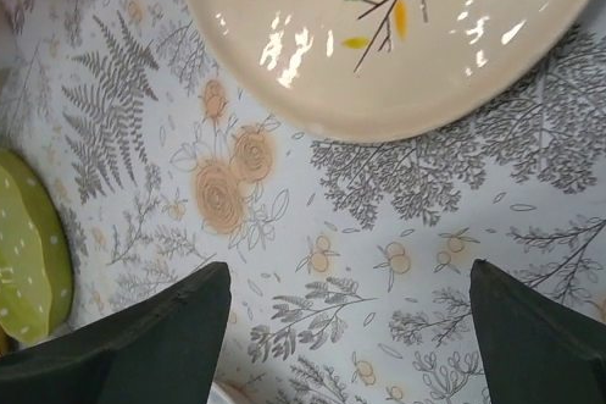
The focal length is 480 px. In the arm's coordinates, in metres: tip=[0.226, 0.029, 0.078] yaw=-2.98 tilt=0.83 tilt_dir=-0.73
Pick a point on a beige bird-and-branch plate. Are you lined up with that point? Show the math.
Beige bird-and-branch plate: at (371, 25)
Spot straight below the gripper: (441, 221)
Gap right in the image ≈ -0.030 m
Gap up in the image ≈ 0.079 m
Image right, in the arm's axes = (cos(yaw), sin(yaw)) = (cos(-2.98), sin(-2.98)) = (-0.987, -0.161)
Image up, in the arm's axes = (-sin(yaw), cos(yaw)) = (0.161, -0.987)
Move = gap right × image right + gap up × image up = -0.030 × (-0.987, -0.161) + 0.079 × (0.161, -0.987) = (0.042, -0.073) m
New position = tip + move = (0.226, 0.029) + (0.042, -0.073) = (0.268, -0.044) m
Length of the move = √(0.042² + (-0.073)²) = 0.084 m
Lined up (within 0.02 m)? 0.084 ≥ 0.02, so no
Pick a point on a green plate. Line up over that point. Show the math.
Green plate: at (16, 250)
Spot straight below the gripper: (441, 221)
Gap right in the image ≈ -0.422 m
Gap up in the image ≈ -0.096 m
Image right, in the arm's axes = (cos(yaw), sin(yaw)) = (cos(-2.98), sin(-2.98)) = (-0.987, -0.161)
Image up, in the arm's axes = (-sin(yaw), cos(yaw)) = (0.161, -0.987)
Move = gap right × image right + gap up × image up = -0.422 × (-0.987, -0.161) + (-0.096) × (0.161, -0.987) = (0.401, 0.163) m
New position = tip + move = (0.226, 0.029) + (0.401, 0.163) = (0.627, 0.192) m
Length of the move = √(0.401² + 0.163²) = 0.433 m
Lined up before moving (within 0.02 m)? 0.433 ≥ 0.02, so no
